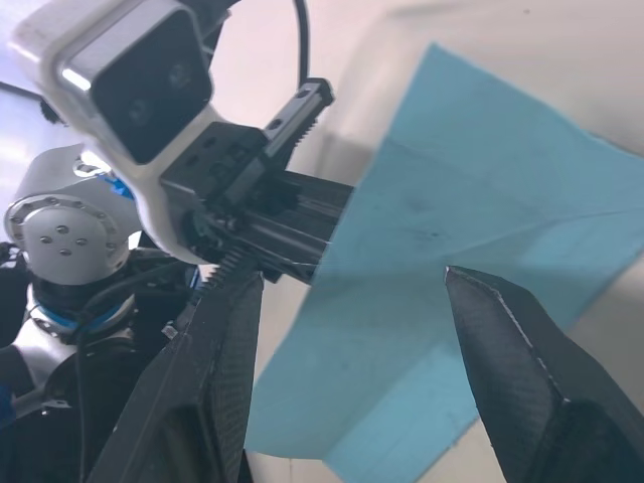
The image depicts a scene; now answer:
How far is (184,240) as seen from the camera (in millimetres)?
153

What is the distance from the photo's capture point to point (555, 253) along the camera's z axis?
105mm

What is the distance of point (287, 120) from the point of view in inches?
6.01

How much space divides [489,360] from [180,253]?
0.122m

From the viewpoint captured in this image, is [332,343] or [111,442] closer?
[111,442]

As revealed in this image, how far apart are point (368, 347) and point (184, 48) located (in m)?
0.108

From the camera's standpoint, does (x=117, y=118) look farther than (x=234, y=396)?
Yes

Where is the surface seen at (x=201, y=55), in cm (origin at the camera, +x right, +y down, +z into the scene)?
(-4.0, -6.0, 12.8)

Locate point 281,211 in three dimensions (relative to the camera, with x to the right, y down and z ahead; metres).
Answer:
(-0.013, -0.009, 0.128)

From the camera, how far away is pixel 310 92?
0.162 metres

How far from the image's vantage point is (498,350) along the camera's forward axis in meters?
0.071

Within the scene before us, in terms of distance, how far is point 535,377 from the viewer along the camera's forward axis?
0.060m

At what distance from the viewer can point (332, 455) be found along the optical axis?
0.159 m

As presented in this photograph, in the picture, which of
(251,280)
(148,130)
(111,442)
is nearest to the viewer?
(111,442)

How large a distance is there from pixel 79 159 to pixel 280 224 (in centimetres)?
13.9

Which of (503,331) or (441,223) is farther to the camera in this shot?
(441,223)

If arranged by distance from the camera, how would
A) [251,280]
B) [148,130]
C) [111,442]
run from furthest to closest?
[148,130]
[251,280]
[111,442]

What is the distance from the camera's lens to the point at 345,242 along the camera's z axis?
0.373 ft

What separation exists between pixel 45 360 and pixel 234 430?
0.861ft

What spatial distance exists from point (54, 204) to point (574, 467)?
225mm

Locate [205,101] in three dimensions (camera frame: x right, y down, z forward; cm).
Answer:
(-4.1, -4.9, 13.9)

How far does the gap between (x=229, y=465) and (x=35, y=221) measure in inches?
7.51

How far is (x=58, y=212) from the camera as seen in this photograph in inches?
7.77
